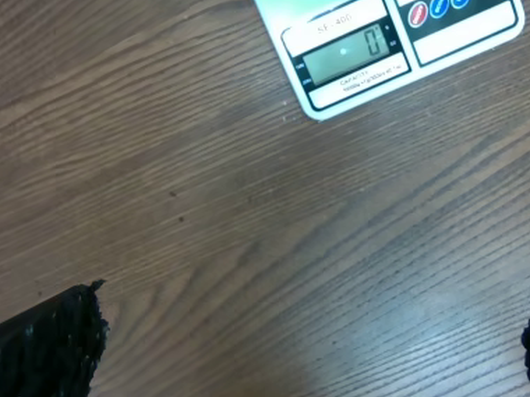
### How far across, left or right, is the scale at [384, 10] from the jaws? In centimeters, please. Just the number. Count right as positive.
+3.7

### Checking: how far is the scale at [384, 10] from my camera right now? In centimeters, please. Just the number.
28.1

### Given the wrist camera frame, should the end effector be moved up or down to point directly at the scale at [384, 10]?
up

